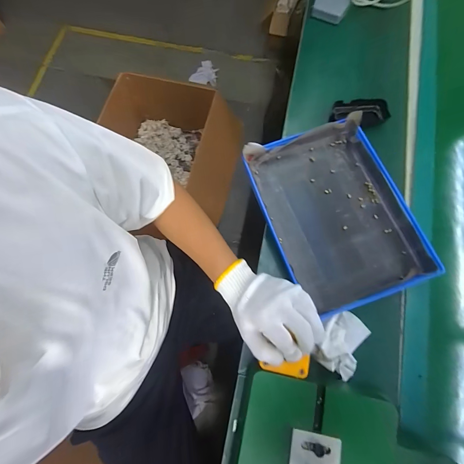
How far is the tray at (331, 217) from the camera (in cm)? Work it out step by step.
Edge pixels: (306, 131), (376, 300)
Actual size ≈ 32.7 cm
Size in pixels = √((376 − 306)² + (300 − 131)²) = 183 px
Focal length ≈ 250 px
Distance = focal length × actual size ÷ size in pixels = 250 × 32.7 ÷ 183 = 44.7 cm
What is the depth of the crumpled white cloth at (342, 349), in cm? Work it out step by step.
Edge pixels: (353, 313), (330, 371)
Actual size ≈ 9.6 cm
Size in pixels = √((353 − 330)² + (371 − 313)²) = 62 px
Distance = focal length × actual size ÷ size in pixels = 250 × 9.6 ÷ 62 = 38.7 cm
